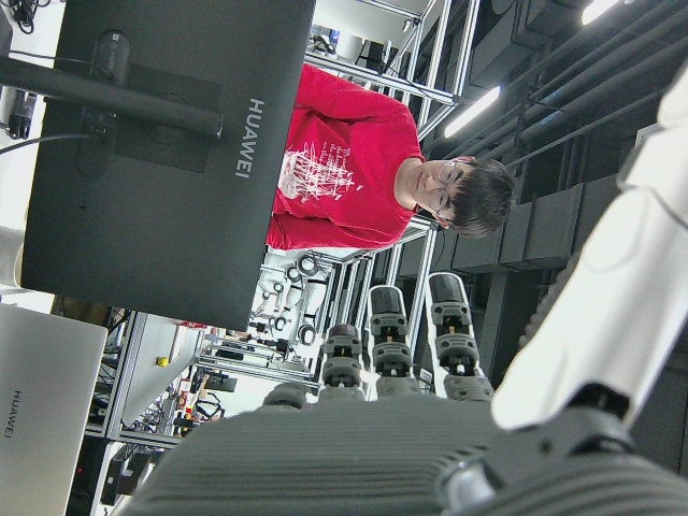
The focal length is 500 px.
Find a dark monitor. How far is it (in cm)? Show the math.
Pixel: (148, 217)
Opposite edges: (44, 120), (280, 166)
Span in pixels = √((280 - 44)² + (166 - 120)²) = 240 px
True span ≈ 30.9 cm
Depth = focal length · true span / span in pixels = 500 · 30.9 / 240 = 64.4 cm
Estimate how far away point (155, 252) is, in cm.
66.3
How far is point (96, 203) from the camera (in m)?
0.653
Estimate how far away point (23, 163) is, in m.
0.811
